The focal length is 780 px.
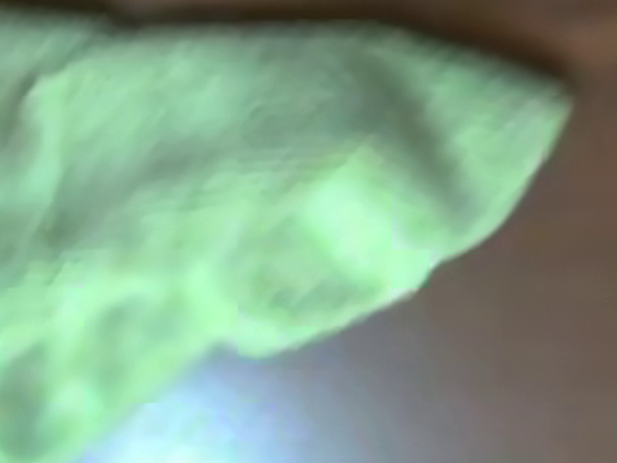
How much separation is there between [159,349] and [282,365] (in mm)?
40

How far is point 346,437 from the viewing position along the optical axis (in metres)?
0.254

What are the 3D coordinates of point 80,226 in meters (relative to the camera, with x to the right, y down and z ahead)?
(-0.073, -0.002, 0.242)

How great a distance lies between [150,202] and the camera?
0.784 ft

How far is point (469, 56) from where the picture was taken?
9.03 inches

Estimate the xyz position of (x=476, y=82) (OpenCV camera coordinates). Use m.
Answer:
(0.046, -0.042, 0.222)

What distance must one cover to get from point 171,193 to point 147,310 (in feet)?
0.125

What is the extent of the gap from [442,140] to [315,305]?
6.0cm

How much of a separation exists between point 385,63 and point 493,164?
42 mm

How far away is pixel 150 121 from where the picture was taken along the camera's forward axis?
0.787 ft

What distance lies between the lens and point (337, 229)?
8.96 inches

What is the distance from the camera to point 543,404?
0.243 metres

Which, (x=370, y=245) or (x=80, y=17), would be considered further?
(x=80, y=17)

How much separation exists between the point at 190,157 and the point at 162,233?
0.025 m

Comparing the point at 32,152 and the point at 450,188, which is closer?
the point at 450,188

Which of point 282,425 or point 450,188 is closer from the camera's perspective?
point 450,188

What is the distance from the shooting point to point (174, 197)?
9.35 inches

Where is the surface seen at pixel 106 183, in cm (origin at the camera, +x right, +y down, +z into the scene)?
(-6.4, -1.5, 24.3)

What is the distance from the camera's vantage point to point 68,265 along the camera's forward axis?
9.39 inches

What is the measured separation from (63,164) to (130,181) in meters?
0.023

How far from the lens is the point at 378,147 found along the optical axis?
0.218 m
